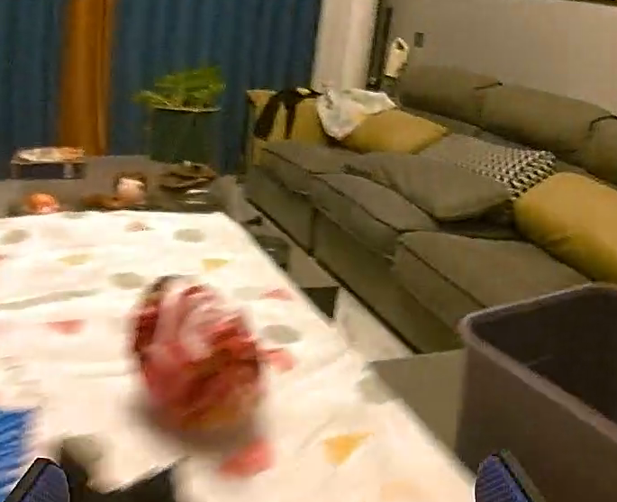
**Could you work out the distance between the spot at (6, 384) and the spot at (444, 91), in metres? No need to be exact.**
2.6

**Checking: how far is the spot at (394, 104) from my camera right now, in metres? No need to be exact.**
2.9

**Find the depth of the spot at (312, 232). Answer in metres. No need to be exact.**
2.2

